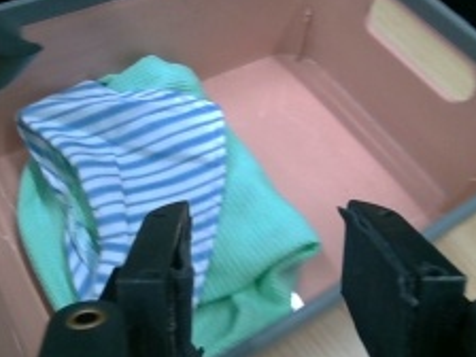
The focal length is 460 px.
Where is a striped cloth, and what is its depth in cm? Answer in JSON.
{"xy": [124, 147], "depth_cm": 25.0}
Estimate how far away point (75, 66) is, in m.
0.256
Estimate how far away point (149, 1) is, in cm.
25.1
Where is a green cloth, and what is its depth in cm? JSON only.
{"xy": [264, 243], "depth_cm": 22.4}
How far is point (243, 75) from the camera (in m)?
0.325
